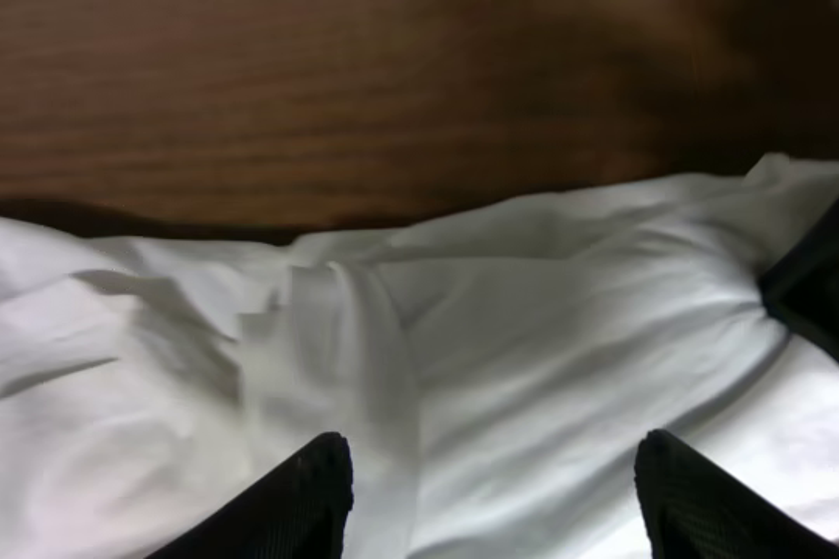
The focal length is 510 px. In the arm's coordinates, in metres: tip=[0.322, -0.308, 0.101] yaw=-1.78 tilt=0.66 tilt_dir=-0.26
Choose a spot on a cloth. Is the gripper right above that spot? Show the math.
Cloth: pixel (519, 331)
Going straight down, the gripper lands at: (484, 426)
Gap right in the image ≈ 0.012 m
Gap up in the image ≈ 0.033 m
Image right, in the arm's axes = (cos(yaw), sin(yaw)) = (cos(-1.78), sin(-1.78)) = (-0.208, -0.978)
Image up, in the arm's axes = (-sin(yaw), cos(yaw)) = (0.978, -0.208)
Move = gap right · image right + gap up · image up = 0.012 · (-0.208, -0.978) + 0.033 · (0.978, -0.208) = (0.030, -0.019) m
Target = tip + move = (0.322, -0.308) + (0.030, -0.019) = (0.352, -0.327) m
Length of the move = √(0.030² + (-0.019)²) = 0.036 m
Lined up (within 0.02 m)? 0.036 ≥ 0.02, so no
